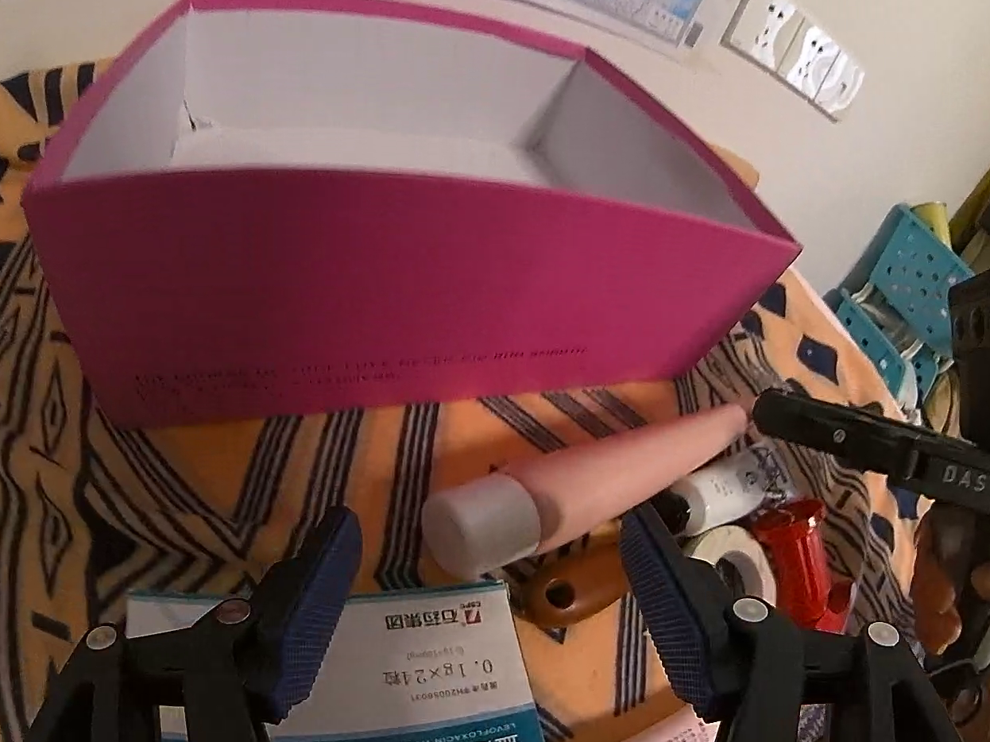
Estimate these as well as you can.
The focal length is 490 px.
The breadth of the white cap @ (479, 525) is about 34 mm.
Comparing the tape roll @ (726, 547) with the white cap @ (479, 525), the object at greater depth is the tape roll.
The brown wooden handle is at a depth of 154 mm.
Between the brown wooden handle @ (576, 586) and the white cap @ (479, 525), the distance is 48 mm.
